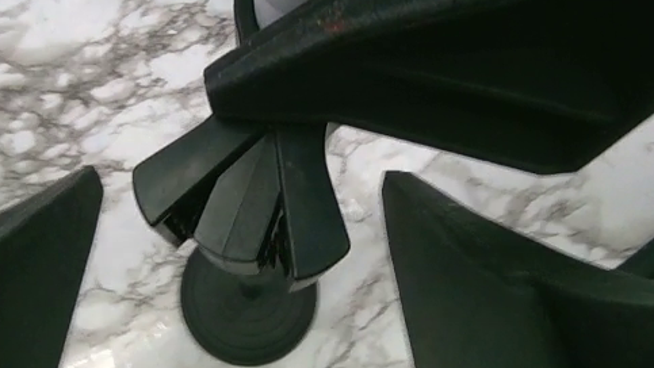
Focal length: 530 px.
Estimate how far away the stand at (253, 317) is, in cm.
40.9
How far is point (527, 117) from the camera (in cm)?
10.9
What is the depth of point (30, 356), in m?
0.106
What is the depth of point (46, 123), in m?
0.472
